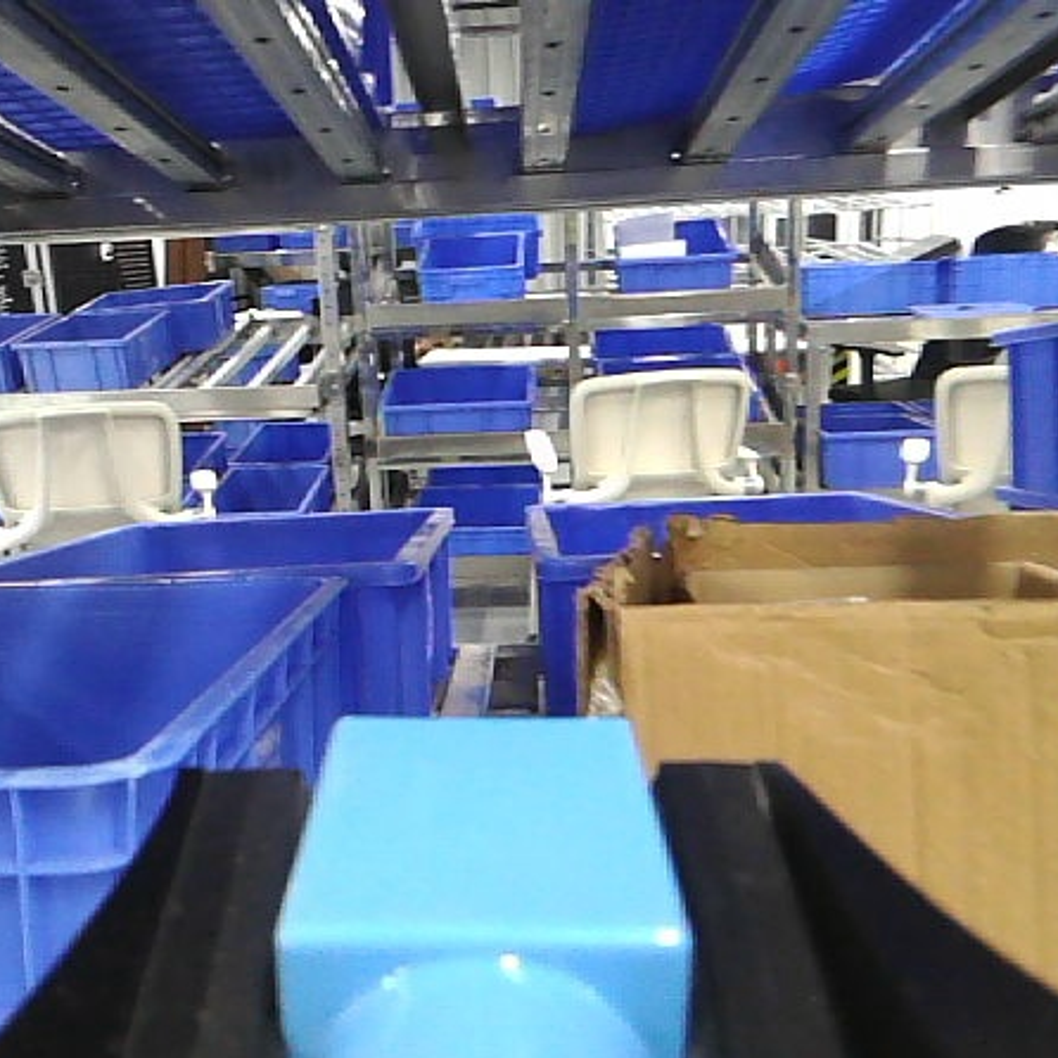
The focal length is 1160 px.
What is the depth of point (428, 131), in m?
1.031
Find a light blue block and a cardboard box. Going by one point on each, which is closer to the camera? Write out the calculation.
Light blue block: at (487, 938), depth ≈ 8.5 cm
Cardboard box: at (1030, 753), depth ≈ 41.4 cm
Compare the depths: 8.5 < 41.4
Closer: light blue block
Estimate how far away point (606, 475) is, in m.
2.565
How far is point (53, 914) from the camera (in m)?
0.346
